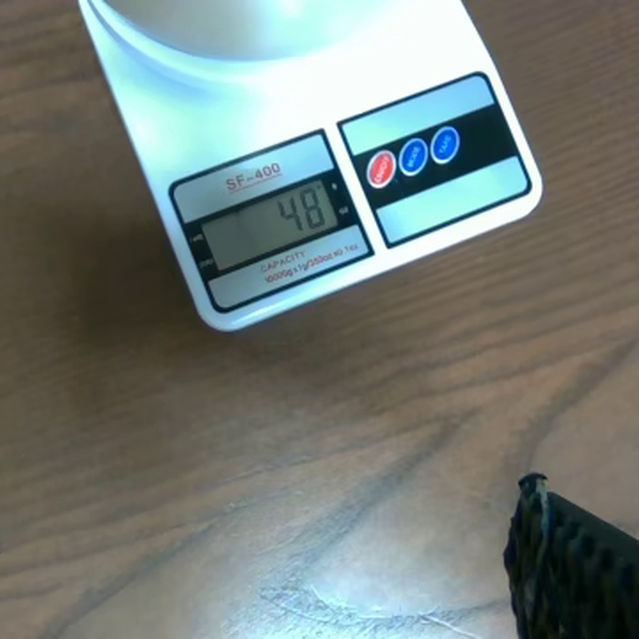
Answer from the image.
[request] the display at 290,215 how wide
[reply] 20 millimetres.
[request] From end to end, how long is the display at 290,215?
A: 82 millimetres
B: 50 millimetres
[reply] B
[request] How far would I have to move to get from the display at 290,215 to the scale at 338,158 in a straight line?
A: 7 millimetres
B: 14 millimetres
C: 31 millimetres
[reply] C
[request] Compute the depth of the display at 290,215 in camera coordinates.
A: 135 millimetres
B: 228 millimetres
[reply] B
